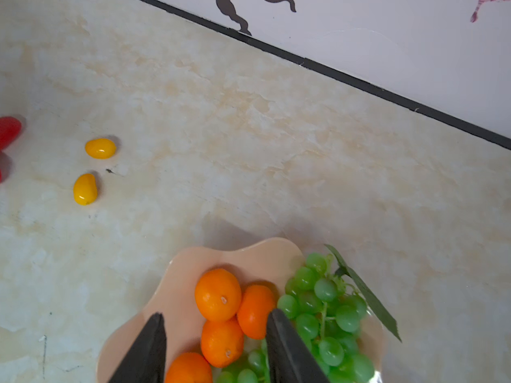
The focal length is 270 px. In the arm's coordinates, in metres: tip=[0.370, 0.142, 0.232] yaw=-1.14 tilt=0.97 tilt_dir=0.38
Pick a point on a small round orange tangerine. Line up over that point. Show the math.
Small round orange tangerine: pixel (222, 334)
Going straight down, the gripper lands at: (203, 333)
Error right in the image ≈ 0.017 m
Error up in the image ≈ -0.001 m
Image right, in the arm's axes = (cos(yaw), sin(yaw)) = (cos(-1.14), sin(-1.14)) = (0.418, -0.909)
Image up, in the arm's axes = (-sin(yaw), cos(yaw)) = (0.909, 0.418)
Move = error right × image right + error up × image up = 0.017 × (0.418, -0.909) + (-0.001) × (0.909, 0.418) = (0.006, -0.016) m
New position = tip + move = (0.370, 0.142) + (0.006, -0.016) = (0.376, 0.126) m
Length of the move = √(0.006² + (-0.016)²) = 0.017 m
Lined up before moving (within 0.02 m)? 0.017 < 0.02, so yes
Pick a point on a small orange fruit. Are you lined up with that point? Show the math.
Small orange fruit: pixel (216, 292)
Going straight down, the gripper lands at: (203, 333)
Error right in the image ≈ 0.010 m
Error up in the image ≈ 0.031 m
Image right, in the arm's axes = (cos(yaw), sin(yaw)) = (cos(-1.14), sin(-1.14)) = (0.418, -0.909)
Image up, in the arm's axes = (-sin(yaw), cos(yaw)) = (0.909, 0.418)
Move = error right × image right + error up × image up = 0.010 × (0.418, -0.909) + 0.031 × (0.909, 0.418) = (0.032, 0.004) m
New position = tip + move = (0.370, 0.142) + (0.032, 0.004) = (0.402, 0.146) m
Length of the move = √(0.032² + 0.004²) = 0.032 m
Lined up (within 0.02 m)? 0.032 ≥ 0.02, so no
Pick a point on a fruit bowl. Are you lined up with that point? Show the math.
Fruit bowl: pixel (268, 261)
Going straight down, the gripper lands at: (203, 333)
Error right in the image ≈ 0.061 m
Error up in the image ≈ 0.059 m
Image right, in the arm's axes = (cos(yaw), sin(yaw)) = (cos(-1.14), sin(-1.14)) = (0.418, -0.909)
Image up, in the arm's axes = (-sin(yaw), cos(yaw)) = (0.909, 0.418)
Move = error right × image right + error up × image up = 0.061 × (0.418, -0.909) + 0.059 × (0.909, 0.418) = (0.079, -0.031) m
New position = tip + move = (0.370, 0.142) + (0.079, -0.031) = (0.449, 0.111) m
Length of the move = √(0.079² + (-0.031)²) = 0.085 m
Lined up (within 0.02 m)? 0.085 ≥ 0.02, so no
